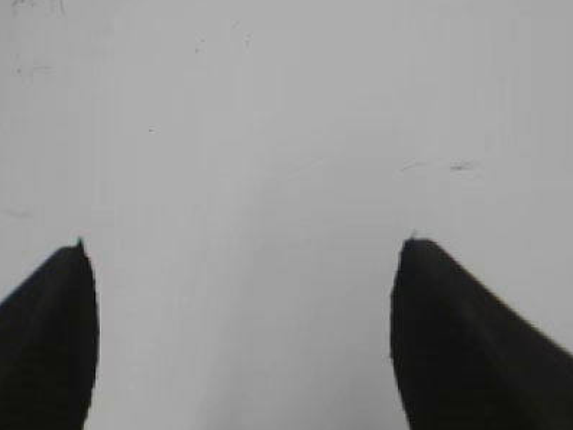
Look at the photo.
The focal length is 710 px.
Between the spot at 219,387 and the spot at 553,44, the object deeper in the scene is the spot at 553,44.
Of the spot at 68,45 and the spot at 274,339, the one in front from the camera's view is the spot at 274,339.
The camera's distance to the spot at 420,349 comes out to 110 mm.
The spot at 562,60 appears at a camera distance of 426 mm.
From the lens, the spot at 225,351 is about 332 mm away.
